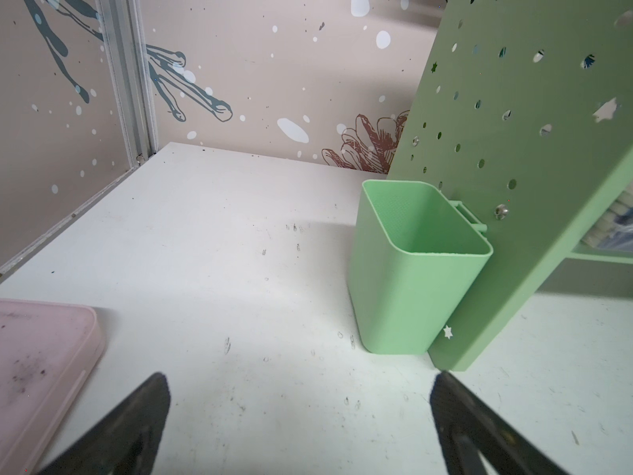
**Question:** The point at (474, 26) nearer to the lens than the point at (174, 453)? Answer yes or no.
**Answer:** No

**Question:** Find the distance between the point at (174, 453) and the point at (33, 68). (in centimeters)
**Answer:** 39 centimeters

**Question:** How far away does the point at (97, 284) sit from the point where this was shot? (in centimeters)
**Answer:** 22 centimeters

